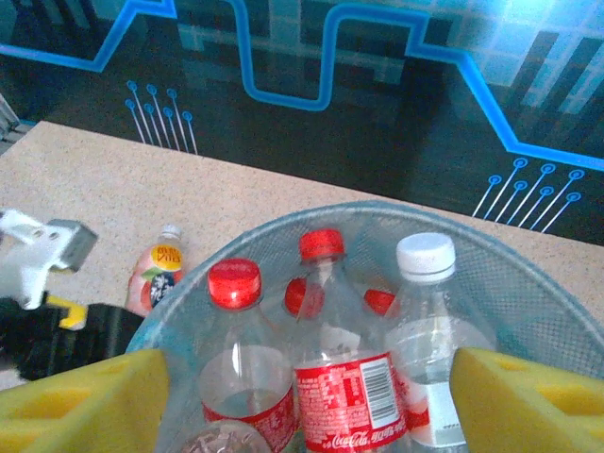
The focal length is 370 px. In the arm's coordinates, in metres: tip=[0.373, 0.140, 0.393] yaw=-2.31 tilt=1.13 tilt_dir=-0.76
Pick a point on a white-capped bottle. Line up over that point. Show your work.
White-capped bottle: at (427, 255)
Where the gripper would land: below the image
Error right in the image ≈ 0.067 m
Error up in the image ≈ 0.083 m
Image right, in the arm's axes = (cos(yaw), sin(yaw)) = (cos(-2.31), sin(-2.31)) = (-0.674, -0.739)
Image up, in the arm's axes = (-sin(yaw), cos(yaw)) = (0.739, -0.674)
Move = error right × image right + error up × image up = 0.067 × (-0.674, -0.739) + 0.083 × (0.739, -0.674) = (0.016, -0.105) m
New position = tip + move = (0.373, 0.140) + (0.016, -0.105) = (0.389, 0.035) m
Distance to move = √(0.016² + (-0.105)²) = 0.106 m
Already lined up (within 0.02 m)? 0.106 ≥ 0.02, so no
